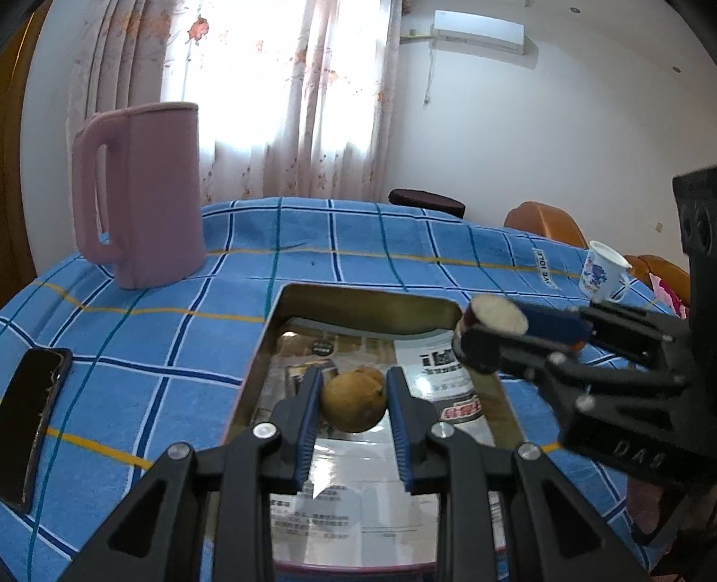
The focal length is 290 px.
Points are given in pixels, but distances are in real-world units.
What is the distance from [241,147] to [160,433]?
120.6 centimetres

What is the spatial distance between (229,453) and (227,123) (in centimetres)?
123.9

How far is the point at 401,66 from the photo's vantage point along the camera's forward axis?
6.735ft

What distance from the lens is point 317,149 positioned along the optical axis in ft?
4.990

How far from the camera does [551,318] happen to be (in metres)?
0.129

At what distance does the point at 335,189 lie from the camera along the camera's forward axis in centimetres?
186.7

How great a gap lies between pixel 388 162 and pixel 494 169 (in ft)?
3.229

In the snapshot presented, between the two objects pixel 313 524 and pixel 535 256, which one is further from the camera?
pixel 535 256

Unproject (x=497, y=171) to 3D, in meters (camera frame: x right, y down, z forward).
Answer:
(1.221, -1.058, 2.174)

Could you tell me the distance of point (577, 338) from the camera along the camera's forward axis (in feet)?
0.395

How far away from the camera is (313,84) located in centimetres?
123.9

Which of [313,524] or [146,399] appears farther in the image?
[146,399]

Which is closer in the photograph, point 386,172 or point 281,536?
point 281,536

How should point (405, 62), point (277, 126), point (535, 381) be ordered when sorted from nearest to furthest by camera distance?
point (535, 381) → point (277, 126) → point (405, 62)

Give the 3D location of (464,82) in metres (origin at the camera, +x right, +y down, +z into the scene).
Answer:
(0.935, -1.849, 1.938)

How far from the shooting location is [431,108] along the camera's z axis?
2.162 m

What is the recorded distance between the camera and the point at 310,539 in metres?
0.100

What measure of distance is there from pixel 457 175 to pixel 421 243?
7.466 ft

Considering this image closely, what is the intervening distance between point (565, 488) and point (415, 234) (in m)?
0.418

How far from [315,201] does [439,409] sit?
1.201 feet

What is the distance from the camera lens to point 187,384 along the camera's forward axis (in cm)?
17.1

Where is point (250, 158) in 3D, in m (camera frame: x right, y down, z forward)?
(-0.465, -0.586, 1.105)

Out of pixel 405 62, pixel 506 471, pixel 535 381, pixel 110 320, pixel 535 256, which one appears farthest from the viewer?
pixel 405 62
